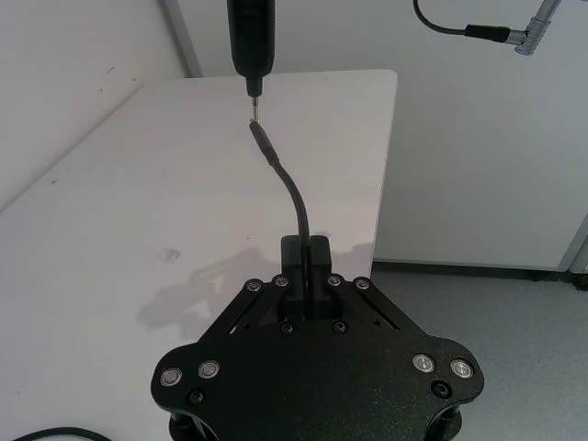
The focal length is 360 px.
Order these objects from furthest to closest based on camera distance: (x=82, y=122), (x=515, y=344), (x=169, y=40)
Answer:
(x=515, y=344) → (x=169, y=40) → (x=82, y=122)

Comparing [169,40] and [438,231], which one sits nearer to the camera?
[169,40]

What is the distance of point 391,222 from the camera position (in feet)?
3.640

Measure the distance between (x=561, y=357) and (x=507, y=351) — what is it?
0.136 meters

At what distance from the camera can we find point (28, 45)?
0.521m

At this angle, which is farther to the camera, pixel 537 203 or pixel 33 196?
pixel 537 203

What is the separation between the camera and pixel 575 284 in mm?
1174

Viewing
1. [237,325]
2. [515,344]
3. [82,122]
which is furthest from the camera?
[515,344]

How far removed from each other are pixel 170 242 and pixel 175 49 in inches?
25.96

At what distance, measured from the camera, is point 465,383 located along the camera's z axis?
3.86 inches

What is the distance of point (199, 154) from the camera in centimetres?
52.7

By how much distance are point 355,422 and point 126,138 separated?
614mm

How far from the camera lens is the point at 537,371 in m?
0.984

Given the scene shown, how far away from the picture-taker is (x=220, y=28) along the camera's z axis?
774mm

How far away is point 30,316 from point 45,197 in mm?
217

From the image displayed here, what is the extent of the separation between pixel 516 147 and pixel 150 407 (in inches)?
36.83

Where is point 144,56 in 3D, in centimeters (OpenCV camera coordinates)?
(-31.7, -35.3, 76.5)

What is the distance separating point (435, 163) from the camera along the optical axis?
0.939 metres

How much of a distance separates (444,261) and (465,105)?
0.557m

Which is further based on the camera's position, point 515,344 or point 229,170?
point 515,344

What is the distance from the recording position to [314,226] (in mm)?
381

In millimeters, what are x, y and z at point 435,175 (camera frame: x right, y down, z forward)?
(381, -123, 963)

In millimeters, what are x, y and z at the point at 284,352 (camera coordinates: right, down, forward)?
(-3, 39, 109)
